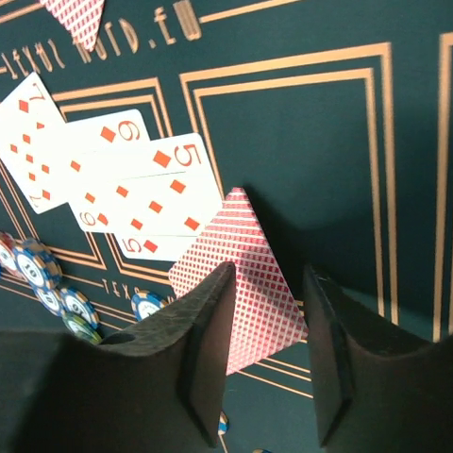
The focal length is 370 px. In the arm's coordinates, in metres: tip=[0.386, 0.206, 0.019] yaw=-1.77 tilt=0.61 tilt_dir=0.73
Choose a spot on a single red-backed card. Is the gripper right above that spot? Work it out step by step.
Single red-backed card: pixel (249, 274)
Going straight down, the gripper lands at: (271, 268)
Error right in the image ≈ -0.010 m
Error up in the image ≈ -0.006 m
Image right, in the arm's axes = (cos(yaw), sin(yaw)) = (cos(-1.77), sin(-1.77)) = (-0.198, -0.980)
Image up, in the arm's axes = (-sin(yaw), cos(yaw)) = (0.980, -0.198)
Move = error right × image right + error up × image up = -0.010 × (-0.198, -0.980) + (-0.006) × (0.980, -0.198) = (-0.004, 0.011) m
New position = tip + move = (0.386, 0.206) + (-0.004, 0.011) = (0.382, 0.217) m
Distance to move = √((-0.004)² + 0.011²) = 0.012 m
Lined up (within 0.02 m)? 0.012 < 0.02, so yes
